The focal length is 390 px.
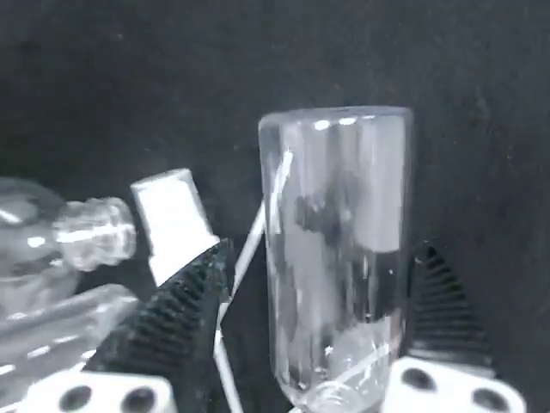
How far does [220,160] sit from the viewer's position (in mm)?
132

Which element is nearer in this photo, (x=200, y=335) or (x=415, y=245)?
(x=200, y=335)

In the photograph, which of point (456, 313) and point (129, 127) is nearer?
point (456, 313)

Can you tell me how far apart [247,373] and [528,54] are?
0.15m

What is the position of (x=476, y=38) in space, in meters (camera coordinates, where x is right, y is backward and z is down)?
(0.066, -0.126, -0.053)

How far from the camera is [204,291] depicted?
0.347 ft

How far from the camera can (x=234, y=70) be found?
0.12m

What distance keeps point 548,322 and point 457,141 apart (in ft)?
0.27

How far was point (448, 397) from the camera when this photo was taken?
0.07 metres

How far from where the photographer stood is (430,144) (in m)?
0.13

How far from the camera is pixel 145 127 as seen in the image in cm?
12.8

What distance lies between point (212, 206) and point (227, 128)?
2.7 cm

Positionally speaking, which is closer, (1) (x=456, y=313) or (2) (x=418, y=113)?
(1) (x=456, y=313)

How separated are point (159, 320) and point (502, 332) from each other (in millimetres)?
131

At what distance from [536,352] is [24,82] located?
0.683 ft

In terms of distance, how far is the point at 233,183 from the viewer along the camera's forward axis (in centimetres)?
13.4

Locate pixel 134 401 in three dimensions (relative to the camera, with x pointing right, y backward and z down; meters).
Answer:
(-0.025, -0.073, 0.037)

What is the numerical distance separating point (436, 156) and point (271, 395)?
0.11 m

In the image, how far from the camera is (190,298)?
0.337 feet

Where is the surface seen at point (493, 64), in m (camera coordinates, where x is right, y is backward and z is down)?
(0.073, -0.128, -0.045)

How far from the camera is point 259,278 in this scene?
142 millimetres
